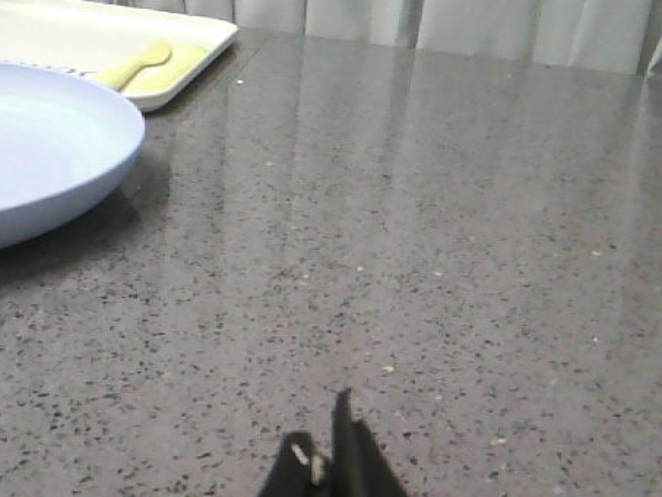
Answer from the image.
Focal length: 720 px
- What translation, sideways and vertical only, points the jaws at the pale yellow spoon-like utensil seen at (117, 76), in cm?
- left by 14.3 cm and up by 3.2 cm
- Would moving the gripper 20 cm in its pointing direction leave it still before the pale yellow spoon-like utensil seen at (117, 76)?
- yes
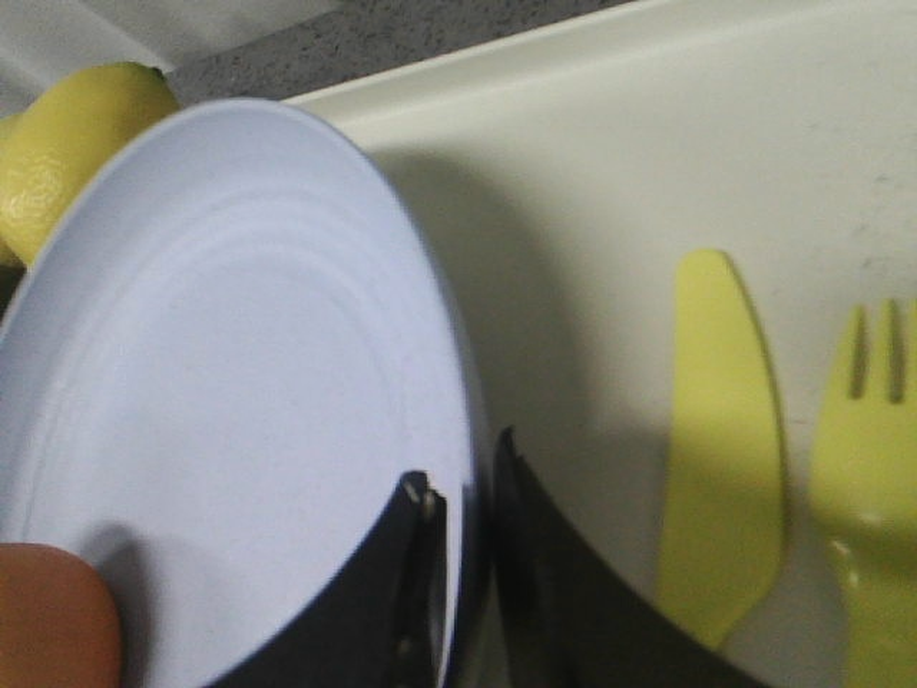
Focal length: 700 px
- What translation, sideways and vertical only, points the jaws at the plastic fork seen at (864, 459), in cm?
- right by 6.8 cm and up by 0.6 cm
